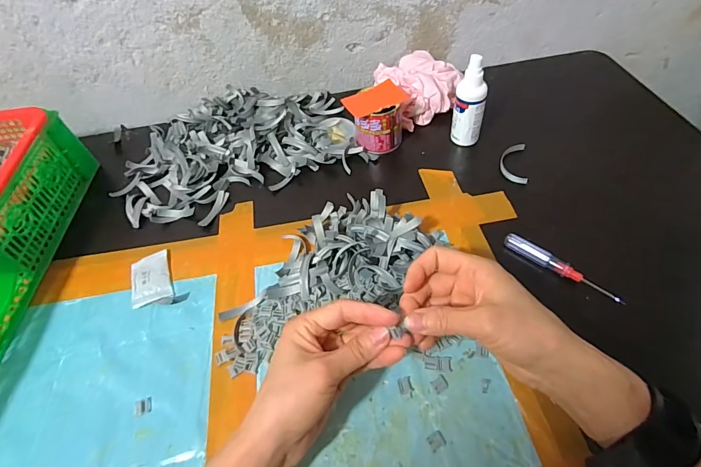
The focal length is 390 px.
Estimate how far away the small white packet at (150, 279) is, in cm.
42.9
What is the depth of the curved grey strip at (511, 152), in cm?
51.5
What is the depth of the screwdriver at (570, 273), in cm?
40.6
